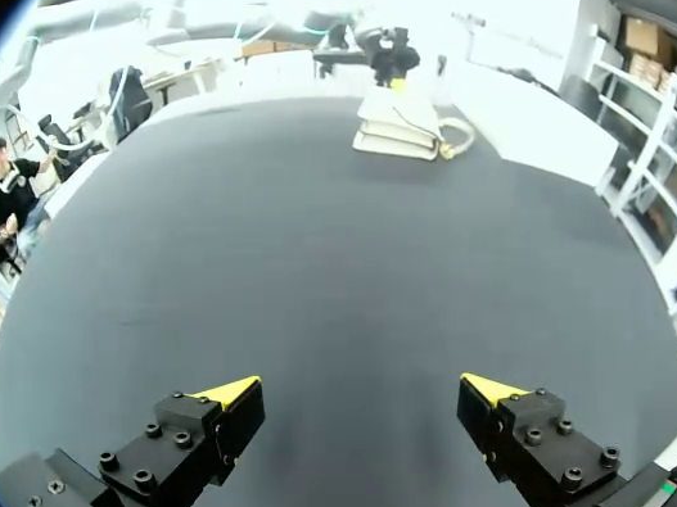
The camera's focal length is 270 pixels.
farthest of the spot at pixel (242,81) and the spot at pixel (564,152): The spot at pixel (242,81).
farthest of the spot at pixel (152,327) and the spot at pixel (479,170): The spot at pixel (479,170).
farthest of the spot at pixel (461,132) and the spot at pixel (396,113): The spot at pixel (461,132).
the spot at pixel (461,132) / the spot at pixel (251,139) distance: 16.9 inches.
